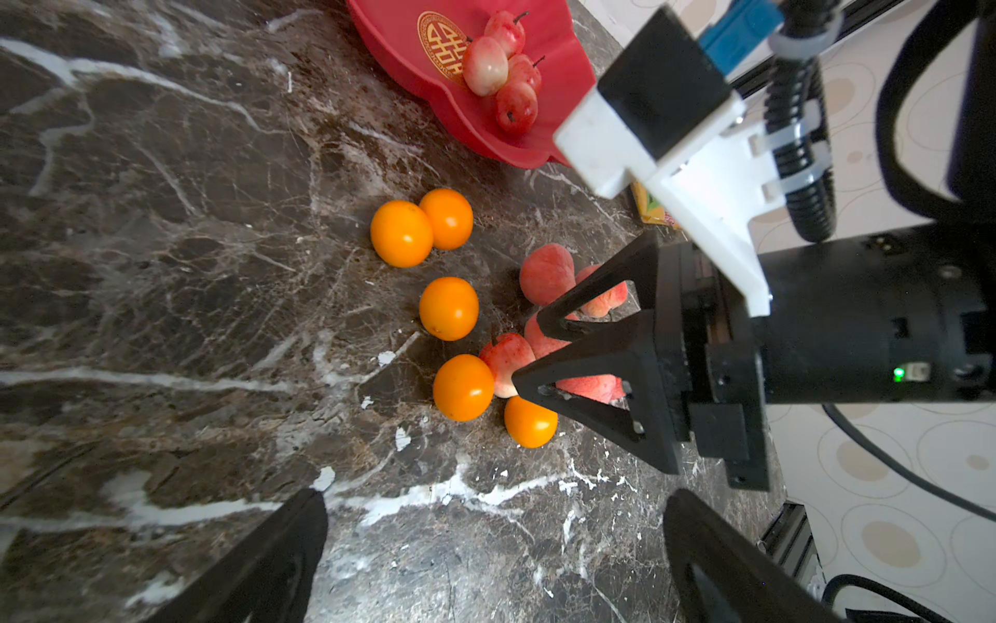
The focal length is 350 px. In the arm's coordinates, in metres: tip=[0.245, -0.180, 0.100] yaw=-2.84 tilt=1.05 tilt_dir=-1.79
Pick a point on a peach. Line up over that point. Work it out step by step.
Peach: at (544, 275)
Where the gripper would land: (362, 489)
Offset right in the image: about 0.096 m
Offset up in the image: about 0.120 m
Image right, in the arm's axes = (cos(yaw), sin(yaw)) = (cos(-2.84), sin(-2.84)) = (-0.955, -0.297)
Image up, in the arm's axes = (-sin(yaw), cos(yaw)) = (0.297, -0.955)
Move = offset right * image right + offset up * image up = 0.096 * (-0.955, -0.297) + 0.120 * (0.297, -0.955) = (-0.056, -0.143) m
New position = tip + move = (0.245, -0.180) + (-0.056, -0.143) = (0.189, -0.323) m
Length of the move = sqrt((-0.056)^2 + (-0.143)^2) = 0.154 m
Lined up before the move (within 0.02 m)? 0.154 >= 0.02, so no
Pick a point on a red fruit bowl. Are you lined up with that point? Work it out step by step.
Red fruit bowl: at (413, 33)
Where the gripper would land: (362, 489)
Offset right in the image: about -0.005 m (measured parallel to the ground, though from here the point appears right of the landing spot)
Offset up in the image: about 0.280 m
Image right, in the arm's axes = (cos(yaw), sin(yaw)) = (cos(-2.84), sin(-2.84)) = (-0.955, -0.297)
Image up, in the arm's axes = (-sin(yaw), cos(yaw)) = (0.297, -0.955)
Move = offset right * image right + offset up * image up = -0.005 * (-0.955, -0.297) + 0.280 * (0.297, -0.955) = (0.088, -0.266) m
New position = tip + move = (0.245, -0.180) + (0.088, -0.266) = (0.333, -0.446) m
Length of the move = sqrt(0.088^2 + (-0.266)^2) = 0.280 m
Lined up (within 0.02 m)? 0.280 >= 0.02, so no
